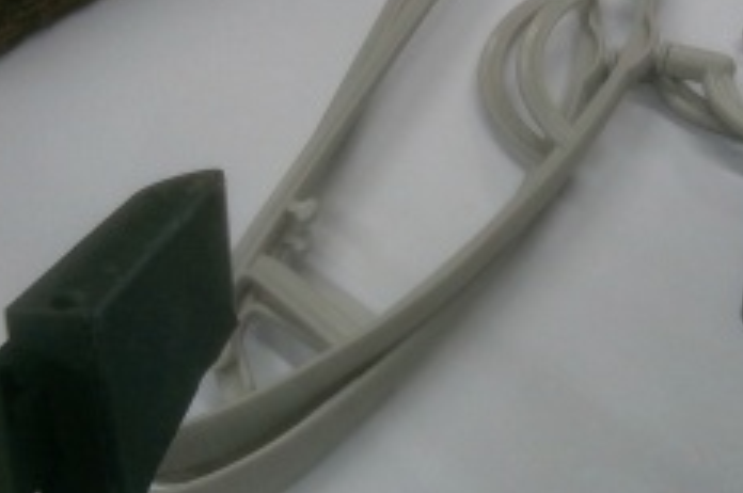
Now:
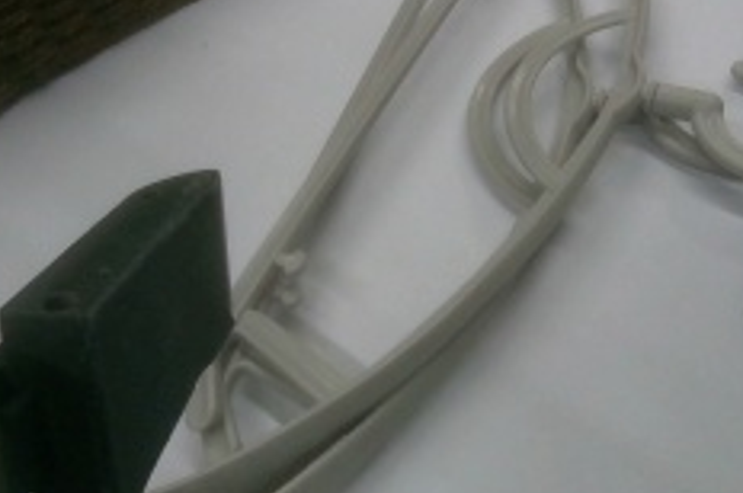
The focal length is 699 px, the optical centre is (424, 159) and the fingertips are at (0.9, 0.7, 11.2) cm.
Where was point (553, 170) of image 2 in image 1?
[564, 126]
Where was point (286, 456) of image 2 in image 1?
[298, 397]
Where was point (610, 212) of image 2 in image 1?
[617, 169]
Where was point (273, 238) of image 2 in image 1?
[284, 187]
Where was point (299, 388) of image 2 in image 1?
[311, 332]
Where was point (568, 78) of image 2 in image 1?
[580, 35]
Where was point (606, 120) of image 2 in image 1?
[618, 79]
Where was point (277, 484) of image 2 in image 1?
[289, 424]
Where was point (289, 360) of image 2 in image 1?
[301, 303]
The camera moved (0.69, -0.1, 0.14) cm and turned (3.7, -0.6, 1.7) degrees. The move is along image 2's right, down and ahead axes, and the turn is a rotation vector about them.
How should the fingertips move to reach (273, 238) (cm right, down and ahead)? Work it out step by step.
Match in image 1: (284, 187)
Lens distortion: small
Corrected for the turn = (284, 187) rotated by (-3.7, 0.6, -1.7) degrees = (293, 236)
Disparity in x = 293 - 273 = 20 px
Pixels from centre = 293 - 424 = -131 px
Depth = (focal length * move right - pixels from centre * move ahead) / disparity = (699 * 0.69 - (-131) * 0.14) / 20 = (482.31 - (-18.34)) / 20 = 500.65 / 20 = 25.0 cm
Right of the camera = (x - centre x) * depth / focal length = (273 - 424) * 25.0 / 699 = -5.4 cm
Down from the camera = (y - centre y) * depth / focal length = (238 - 159) * 25.0 / 699 = 2.8 cm
From the fingertips = (right, down, depth) - fingertips = (-5.4, 2.8, 25.0) - (0.9, 0.7, 11.2) = (-6.3, 2.1, 13.8) cm
Between the fingers? no
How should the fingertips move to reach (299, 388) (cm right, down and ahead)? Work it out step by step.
Match in image 1: (311, 332)
Lens distortion: small
Corrected for the turn = (311, 332) rotated by (-3.7, 0.6, -1.7) degrees = (322, 384)
Disparity in x = 322 - 299 = 23 px
Pixels from centre = 322 - 424 = -102 px
Depth = (focal length * move right - pixels from centre * move ahead) / disparity = (699 * 0.69 - (-102) * 0.14) / 23 = (482.31 - (-14.28)) / 23 = 496.59 / 23 = 21.6 cm
Right of the camera = (x - centre x) * depth / focal length = (299 - 424) * 21.6 / 699 = -3.9 cm
Down from the camera = (y - centre y) * depth / focal length = (388 - 159) * 21.6 / 699 = 7.1 cm
From the fingertips = (right, down, depth) - fingertips = (-3.9, 7.1, 21.6) - (0.9, 0.7, 11.2) = (-4.8, 6.4, 10.4) cm
Between the fingers? no
